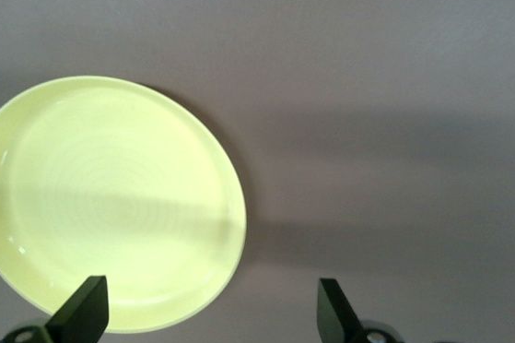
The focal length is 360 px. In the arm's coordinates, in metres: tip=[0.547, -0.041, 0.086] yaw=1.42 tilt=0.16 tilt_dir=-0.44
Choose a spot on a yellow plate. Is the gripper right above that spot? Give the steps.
Yellow plate: at (97, 178)
Going straight down, the gripper lands at: (228, 211)
Offset right in the picture ≈ -0.090 m
Offset up in the picture ≈ 0.023 m
Picture right, in the arm's axes = (cos(yaw), sin(yaw)) = (cos(1.42), sin(1.42)) = (0.150, 0.989)
Picture up, in the arm's axes = (-sin(yaw), cos(yaw)) = (-0.989, 0.150)
Move = offset right · picture right + offset up · picture up = -0.090 · (0.150, 0.989) + 0.023 · (-0.989, 0.150) = (-0.036, -0.086) m
Goal = tip + move = (0.547, -0.041) + (-0.036, -0.086) = (0.511, -0.127) m
Distance to move = √((-0.036)² + (-0.086)²) = 0.093 m
Lined up (within 0.02 m)? 0.093 ≥ 0.02, so no
